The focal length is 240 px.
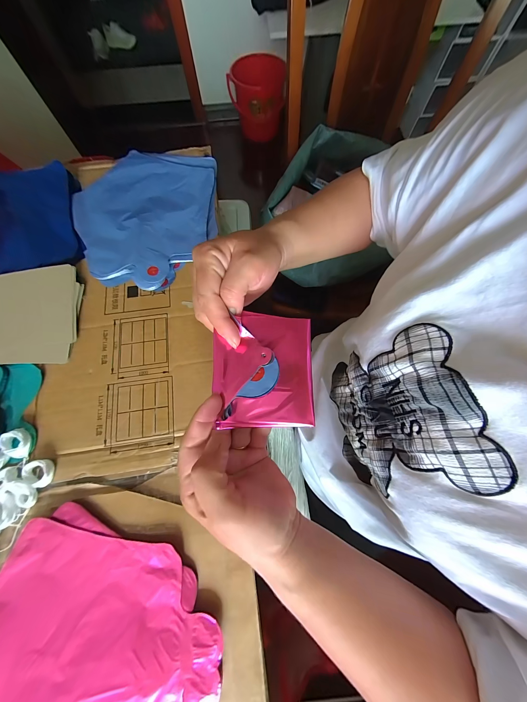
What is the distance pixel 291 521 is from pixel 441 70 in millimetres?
2362

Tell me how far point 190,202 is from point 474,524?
486mm

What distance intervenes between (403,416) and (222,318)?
159mm

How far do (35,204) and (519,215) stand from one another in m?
0.61

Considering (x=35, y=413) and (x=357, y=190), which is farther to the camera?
(x=35, y=413)

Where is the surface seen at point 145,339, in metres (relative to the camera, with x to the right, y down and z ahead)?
(-0.159, -0.016, 0.322)

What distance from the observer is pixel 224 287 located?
186mm

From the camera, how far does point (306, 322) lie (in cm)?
21.9

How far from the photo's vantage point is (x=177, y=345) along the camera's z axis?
1.049 feet

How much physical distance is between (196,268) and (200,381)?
0.522 ft

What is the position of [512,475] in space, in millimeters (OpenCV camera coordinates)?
(135, 68, 130)

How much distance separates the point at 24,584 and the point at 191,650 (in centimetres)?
17.9

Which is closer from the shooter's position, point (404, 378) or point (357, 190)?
point (404, 378)

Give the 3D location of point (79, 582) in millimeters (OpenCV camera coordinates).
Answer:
(-185, 233, 241)

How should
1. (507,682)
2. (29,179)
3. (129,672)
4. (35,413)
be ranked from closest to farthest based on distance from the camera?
(507,682) → (129,672) → (35,413) → (29,179)

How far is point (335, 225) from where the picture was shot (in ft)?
0.85

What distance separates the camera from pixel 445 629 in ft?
0.60

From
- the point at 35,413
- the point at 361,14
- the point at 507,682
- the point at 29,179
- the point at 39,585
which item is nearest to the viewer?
the point at 507,682

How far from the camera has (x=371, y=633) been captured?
0.17m

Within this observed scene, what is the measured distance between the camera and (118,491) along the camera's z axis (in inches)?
10.54

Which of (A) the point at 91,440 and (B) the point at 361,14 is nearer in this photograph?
(A) the point at 91,440

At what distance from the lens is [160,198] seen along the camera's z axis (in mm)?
392

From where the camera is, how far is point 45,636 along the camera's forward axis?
230mm
